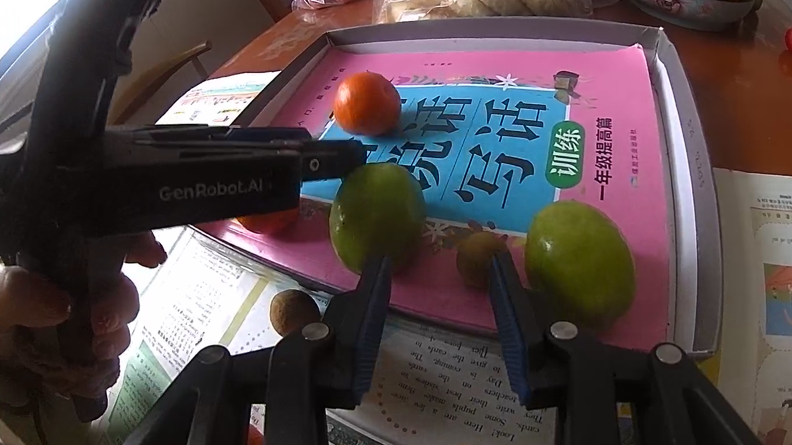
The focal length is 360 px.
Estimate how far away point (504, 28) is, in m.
0.263
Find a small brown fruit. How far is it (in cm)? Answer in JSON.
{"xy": [293, 312], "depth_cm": 14.1}
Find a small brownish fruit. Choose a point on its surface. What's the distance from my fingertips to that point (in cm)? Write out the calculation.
Where the fingertips would meet: at (445, 269), depth: about 12.9 cm
Small brownish fruit: at (476, 259), depth: about 14.1 cm
Ahead = object depth - fingertip depth = 14.1 - 12.9 = 1.2 cm
Right of the fingertips: about 1.2 cm
Down from the fingertips: about -0.1 cm
Distance = sqrt(ahead^2 + right^2 + down^2) = sqrt(1.2^2 + 1.2^2 + (-0.1)^2) = 1.7 cm
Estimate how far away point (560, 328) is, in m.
0.076
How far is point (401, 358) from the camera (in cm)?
14.2
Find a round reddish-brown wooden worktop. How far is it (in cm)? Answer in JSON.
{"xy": [731, 115], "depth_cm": 19.7}
